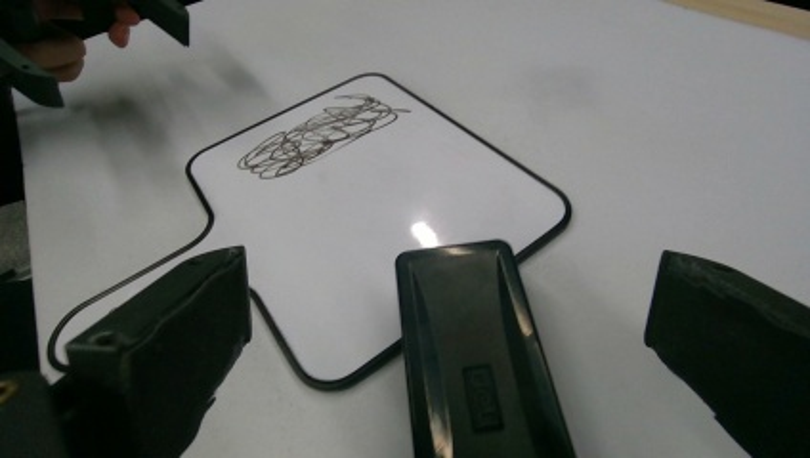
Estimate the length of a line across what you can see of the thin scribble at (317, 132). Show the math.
Physical span ≈ 10.5 cm
Edges: (244, 169), (381, 102)
Span in the image = √((381 - 244)² + (169 - 102)²) = 153 px
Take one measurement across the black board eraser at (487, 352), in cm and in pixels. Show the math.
Physical span ≈ 4.6 cm
Edges: (406, 362), (541, 347)
Span in the image = √((541 - 406)² + (362 - 347)²) = 136 px
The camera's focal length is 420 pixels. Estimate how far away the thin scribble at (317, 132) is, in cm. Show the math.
Distance = focal length · physical span / span in the image = 420 · 10.5 / 153 = 28.8 cm
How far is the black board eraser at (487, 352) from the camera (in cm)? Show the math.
Distance = focal length · physical span / span in the image = 420 · 4.6 / 136 = 14.2 cm
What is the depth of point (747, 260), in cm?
18.4
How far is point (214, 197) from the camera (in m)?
0.25
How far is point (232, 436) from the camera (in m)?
0.16
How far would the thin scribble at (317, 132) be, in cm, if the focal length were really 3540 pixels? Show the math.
Distance = focal length · physical span / span in the image = 3540 · 10.5 / 153 = 242.9 cm
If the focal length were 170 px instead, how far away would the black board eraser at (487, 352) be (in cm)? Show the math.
Distance = focal length · physical span / span in the image = 170 · 4.6 / 136 = 5.7 cm
